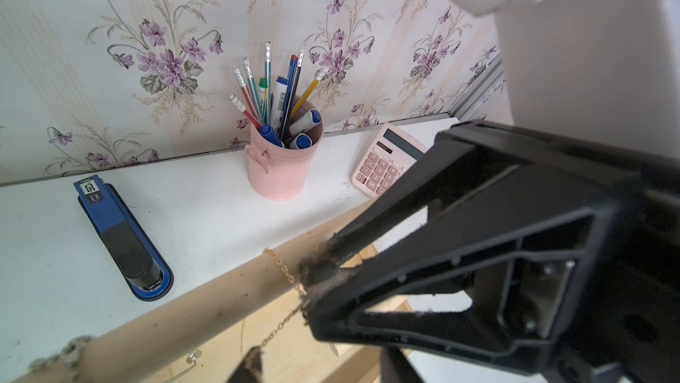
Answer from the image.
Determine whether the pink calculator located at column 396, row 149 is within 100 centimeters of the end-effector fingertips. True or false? true
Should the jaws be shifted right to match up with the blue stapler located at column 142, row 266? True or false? false
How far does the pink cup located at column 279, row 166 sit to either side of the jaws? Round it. 6 centimeters left
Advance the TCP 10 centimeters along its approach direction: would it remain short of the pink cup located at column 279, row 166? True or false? true
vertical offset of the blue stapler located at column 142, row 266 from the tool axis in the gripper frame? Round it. 7 centimeters down
